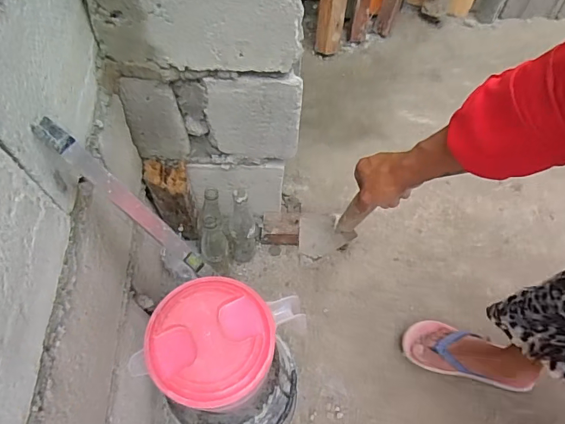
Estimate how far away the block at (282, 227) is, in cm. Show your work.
Edge pixels: (261, 229), (298, 229)
True size ~ 8.8 cm
Apparent size = 298 - 261 = 37 px
Focal length ~ 440 px
Distance from the camera = focal length * true size / apparent size = 440 * 8.8 / 37 = 104.6 cm
